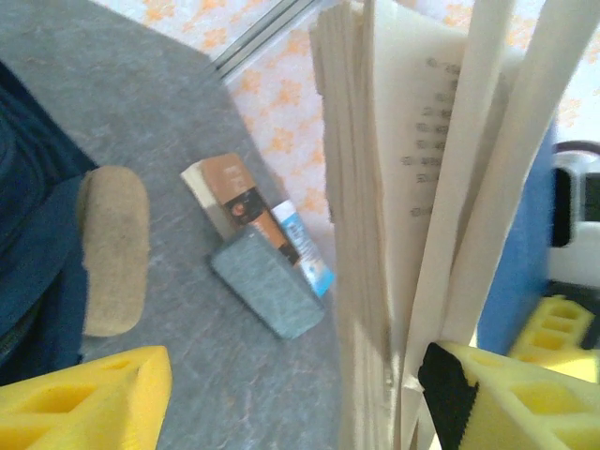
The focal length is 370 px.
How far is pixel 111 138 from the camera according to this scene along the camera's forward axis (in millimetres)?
408

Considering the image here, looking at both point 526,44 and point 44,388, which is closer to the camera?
point 44,388

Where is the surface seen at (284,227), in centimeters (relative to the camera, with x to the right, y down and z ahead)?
(-1.9, 0.2, 63.8)

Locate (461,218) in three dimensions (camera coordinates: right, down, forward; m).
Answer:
(0.040, -0.002, 0.088)

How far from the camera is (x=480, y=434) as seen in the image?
6.5cm

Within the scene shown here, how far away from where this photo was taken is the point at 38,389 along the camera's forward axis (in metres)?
0.07

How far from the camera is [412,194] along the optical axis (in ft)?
0.30

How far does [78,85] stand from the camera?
0.40 metres

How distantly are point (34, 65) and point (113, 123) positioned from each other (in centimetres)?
8.8

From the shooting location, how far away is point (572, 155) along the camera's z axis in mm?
178

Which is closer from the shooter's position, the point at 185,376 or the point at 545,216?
the point at 545,216

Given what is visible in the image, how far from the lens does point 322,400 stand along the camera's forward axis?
1.688 ft

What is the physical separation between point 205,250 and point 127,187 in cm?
13.7

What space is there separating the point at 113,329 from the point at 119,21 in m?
0.46

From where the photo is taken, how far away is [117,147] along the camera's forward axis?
40.9 cm

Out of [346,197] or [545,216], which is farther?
[545,216]

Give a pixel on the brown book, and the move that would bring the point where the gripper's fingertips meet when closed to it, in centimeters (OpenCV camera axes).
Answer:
[230,192], offset (-9.4, -8.2, 43.4)

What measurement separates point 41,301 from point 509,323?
0.24 m
